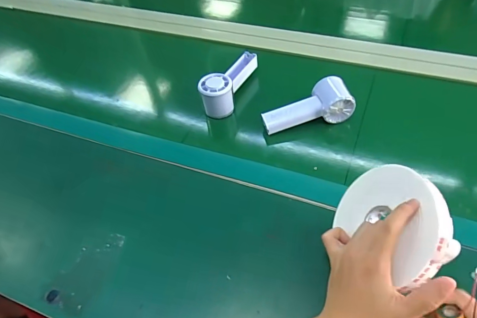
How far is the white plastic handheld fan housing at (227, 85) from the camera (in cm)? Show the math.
Endpoints: (198, 92), (257, 57)
Actual size ≈ 12.5 cm
Size in the image = √((257 − 198)² + (92 − 57)²) = 69 px
Focal length ≈ 340 px
Distance = focal length × actual size ÷ size in the image = 340 × 12.5 ÷ 69 = 61.6 cm
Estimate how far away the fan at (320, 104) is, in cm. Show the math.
Endpoints: (267, 134), (346, 87)
Actual size ≈ 15.3 cm
Size in the image = √((346 − 267)² + (134 − 87)²) = 92 px
Distance = focal length × actual size ÷ size in the image = 340 × 15.3 ÷ 92 = 56.5 cm
